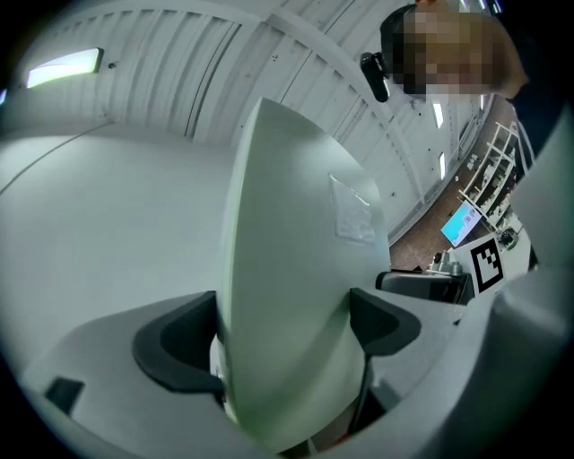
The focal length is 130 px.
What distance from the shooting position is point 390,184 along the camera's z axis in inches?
100.12

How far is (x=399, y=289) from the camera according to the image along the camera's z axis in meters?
0.109

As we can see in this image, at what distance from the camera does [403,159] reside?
2.088m

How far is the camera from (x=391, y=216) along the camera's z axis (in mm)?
3716

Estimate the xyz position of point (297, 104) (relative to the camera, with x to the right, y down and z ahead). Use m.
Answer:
(0.106, -1.306, 1.134)

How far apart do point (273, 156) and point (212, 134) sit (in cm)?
148.5

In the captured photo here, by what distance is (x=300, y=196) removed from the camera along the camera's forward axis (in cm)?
11.2

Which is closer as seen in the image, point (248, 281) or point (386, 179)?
point (248, 281)

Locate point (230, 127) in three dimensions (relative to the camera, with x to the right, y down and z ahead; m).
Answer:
(-0.569, -0.999, 1.109)

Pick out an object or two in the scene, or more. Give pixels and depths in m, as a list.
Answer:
- case (288, 296): 0.090 m

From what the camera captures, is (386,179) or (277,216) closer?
(277,216)

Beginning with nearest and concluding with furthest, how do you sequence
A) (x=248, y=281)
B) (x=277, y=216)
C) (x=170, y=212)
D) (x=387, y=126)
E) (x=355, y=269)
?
(x=248, y=281), (x=277, y=216), (x=355, y=269), (x=170, y=212), (x=387, y=126)

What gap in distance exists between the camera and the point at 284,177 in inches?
4.27

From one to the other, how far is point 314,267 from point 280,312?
0.042m

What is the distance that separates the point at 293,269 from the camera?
0.316 feet

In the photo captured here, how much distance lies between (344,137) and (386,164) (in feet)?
4.016

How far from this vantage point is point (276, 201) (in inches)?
3.99

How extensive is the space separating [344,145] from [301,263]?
2.116 meters
